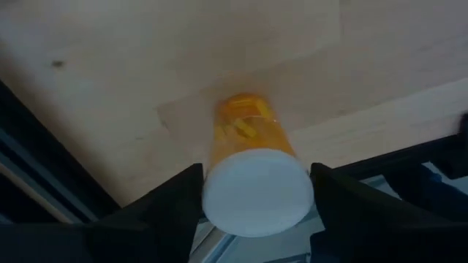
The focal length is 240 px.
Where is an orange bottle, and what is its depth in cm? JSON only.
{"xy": [252, 172], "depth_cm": 7.8}
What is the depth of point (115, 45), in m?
0.11
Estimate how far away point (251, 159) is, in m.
0.08
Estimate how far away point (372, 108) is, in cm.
14.0
